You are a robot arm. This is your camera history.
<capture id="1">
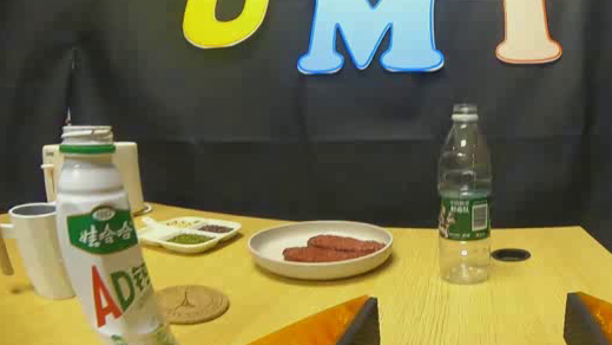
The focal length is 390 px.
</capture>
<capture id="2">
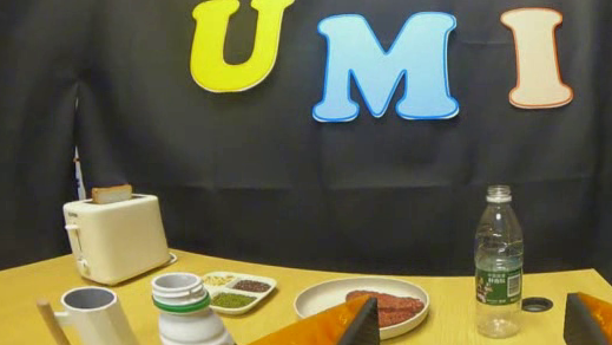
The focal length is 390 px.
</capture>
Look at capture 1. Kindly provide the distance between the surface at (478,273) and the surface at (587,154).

20.6in

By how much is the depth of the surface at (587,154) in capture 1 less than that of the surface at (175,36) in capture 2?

15.9in

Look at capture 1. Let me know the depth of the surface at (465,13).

29.2in

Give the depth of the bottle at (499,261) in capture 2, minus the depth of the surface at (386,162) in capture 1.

-17.3in

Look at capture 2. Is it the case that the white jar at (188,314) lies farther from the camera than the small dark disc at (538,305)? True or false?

false

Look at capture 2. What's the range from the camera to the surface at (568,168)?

27.6in

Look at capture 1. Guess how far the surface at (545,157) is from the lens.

27.5in

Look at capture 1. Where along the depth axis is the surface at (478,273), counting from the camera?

15.0in

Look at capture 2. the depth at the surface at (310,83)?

35.8in

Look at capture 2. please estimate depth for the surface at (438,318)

19.3in

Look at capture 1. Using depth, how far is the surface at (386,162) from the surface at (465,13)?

16.7in

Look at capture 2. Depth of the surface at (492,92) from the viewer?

30.0in

